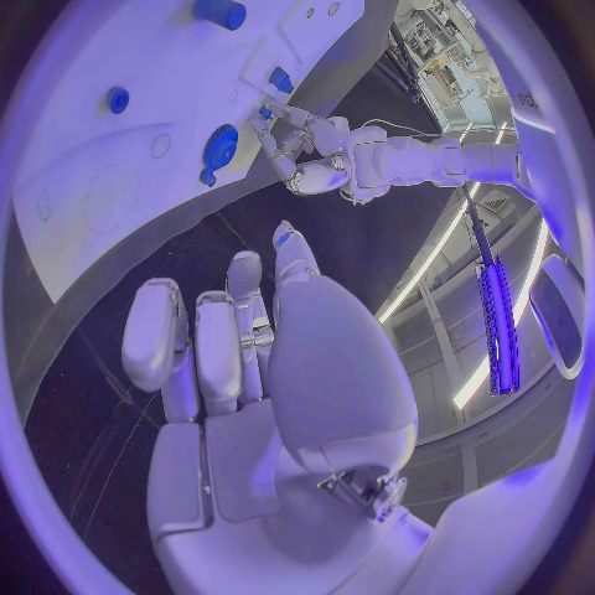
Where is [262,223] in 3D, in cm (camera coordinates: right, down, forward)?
(-16.1, -31.8, 87.0)

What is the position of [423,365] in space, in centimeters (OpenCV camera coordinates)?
(194.4, 80.8, 195.6)

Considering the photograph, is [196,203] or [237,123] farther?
[196,203]

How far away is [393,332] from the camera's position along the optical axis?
104.90 inches

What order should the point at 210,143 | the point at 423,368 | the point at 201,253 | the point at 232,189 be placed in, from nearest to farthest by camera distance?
1. the point at 210,143
2. the point at 232,189
3. the point at 201,253
4. the point at 423,368

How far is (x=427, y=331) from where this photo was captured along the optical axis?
83.92 inches

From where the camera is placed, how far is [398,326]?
265.6cm

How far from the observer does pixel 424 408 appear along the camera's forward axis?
162.6 cm

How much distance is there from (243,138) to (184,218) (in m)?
0.156

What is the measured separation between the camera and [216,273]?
0.742 meters

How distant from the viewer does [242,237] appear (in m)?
0.881

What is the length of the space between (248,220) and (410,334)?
2826 mm

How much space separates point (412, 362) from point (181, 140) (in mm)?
2977

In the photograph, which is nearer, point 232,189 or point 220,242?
point 232,189

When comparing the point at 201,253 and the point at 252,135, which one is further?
the point at 201,253

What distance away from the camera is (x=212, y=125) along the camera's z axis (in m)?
0.157

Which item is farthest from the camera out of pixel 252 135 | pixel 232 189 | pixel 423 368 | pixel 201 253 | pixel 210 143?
pixel 423 368

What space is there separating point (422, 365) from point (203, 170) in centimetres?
288.8

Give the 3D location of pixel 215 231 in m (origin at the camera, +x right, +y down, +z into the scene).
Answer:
(-0.380, -0.261, 0.759)

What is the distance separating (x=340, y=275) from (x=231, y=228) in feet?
2.199

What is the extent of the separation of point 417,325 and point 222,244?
297.0 cm

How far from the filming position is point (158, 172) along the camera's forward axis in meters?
0.135

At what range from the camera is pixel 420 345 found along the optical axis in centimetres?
213.8
